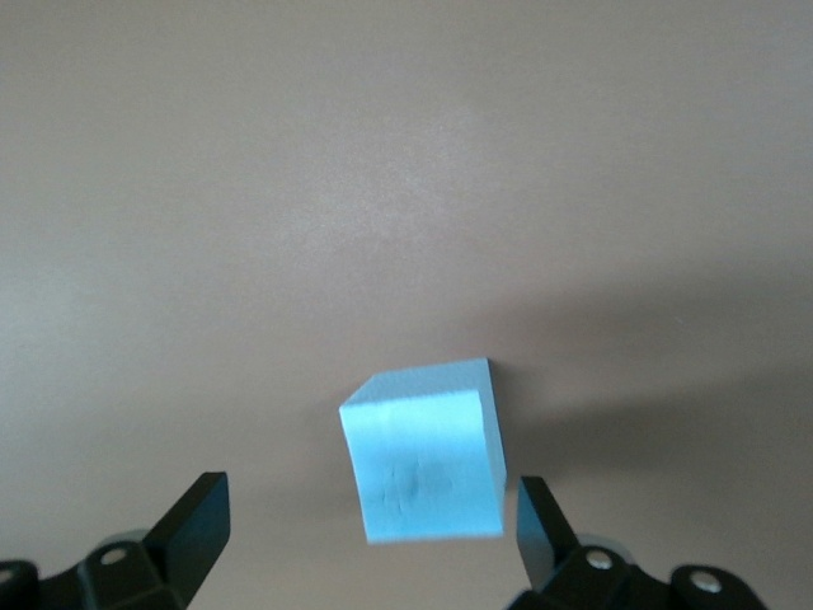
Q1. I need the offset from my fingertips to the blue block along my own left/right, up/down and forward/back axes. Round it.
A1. right 2 centimetres, up 1 centimetre and forward 2 centimetres

